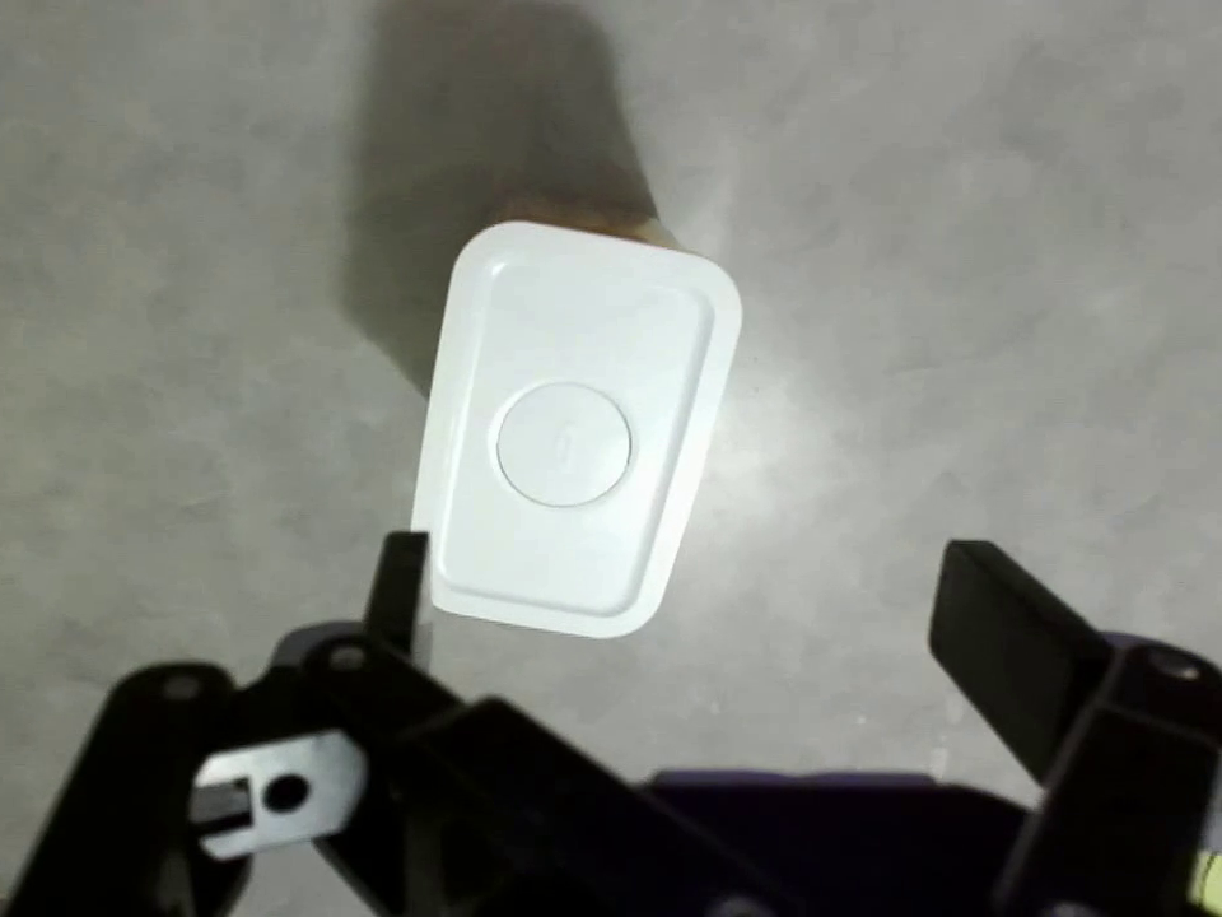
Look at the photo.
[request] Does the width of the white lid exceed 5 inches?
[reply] no
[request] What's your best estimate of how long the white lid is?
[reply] 6.2 inches
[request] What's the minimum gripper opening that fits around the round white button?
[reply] 2.0 inches
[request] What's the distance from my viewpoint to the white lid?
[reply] 13.2 inches
